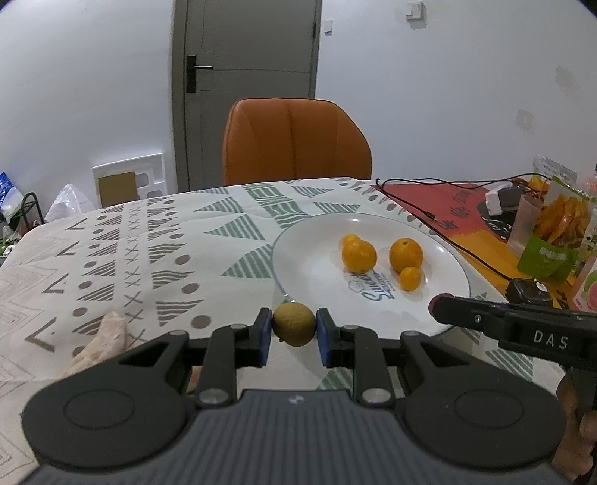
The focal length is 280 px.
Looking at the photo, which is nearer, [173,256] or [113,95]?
[173,256]

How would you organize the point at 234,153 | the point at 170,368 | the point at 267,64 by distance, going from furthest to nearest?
the point at 267,64 > the point at 234,153 > the point at 170,368

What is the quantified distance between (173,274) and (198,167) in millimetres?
1447

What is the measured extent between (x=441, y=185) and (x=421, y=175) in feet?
1.291

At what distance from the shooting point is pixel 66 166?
3.817ft

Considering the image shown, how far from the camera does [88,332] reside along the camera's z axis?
0.649ft

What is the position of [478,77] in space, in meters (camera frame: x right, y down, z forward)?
(0.583, -0.550, 0.612)

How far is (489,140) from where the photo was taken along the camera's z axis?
0.665 meters

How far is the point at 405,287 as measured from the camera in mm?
276

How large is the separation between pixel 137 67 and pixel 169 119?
38.5cm

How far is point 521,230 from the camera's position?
1.176ft

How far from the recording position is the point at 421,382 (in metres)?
0.066

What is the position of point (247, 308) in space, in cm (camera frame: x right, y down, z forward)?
(-4.5, 5.5, 25.1)

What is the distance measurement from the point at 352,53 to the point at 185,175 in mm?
1182

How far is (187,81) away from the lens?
4.126 ft

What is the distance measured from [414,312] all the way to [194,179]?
1.593 metres

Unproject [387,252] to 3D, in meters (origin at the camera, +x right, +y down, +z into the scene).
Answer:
(0.111, 0.004, 0.327)

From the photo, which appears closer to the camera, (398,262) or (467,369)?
(467,369)

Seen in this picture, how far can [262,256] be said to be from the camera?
1.028 ft

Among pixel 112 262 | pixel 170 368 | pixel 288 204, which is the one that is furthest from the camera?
pixel 288 204

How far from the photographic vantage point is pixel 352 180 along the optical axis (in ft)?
1.816

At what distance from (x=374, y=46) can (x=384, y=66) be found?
0.133 meters

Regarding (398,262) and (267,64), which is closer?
(398,262)
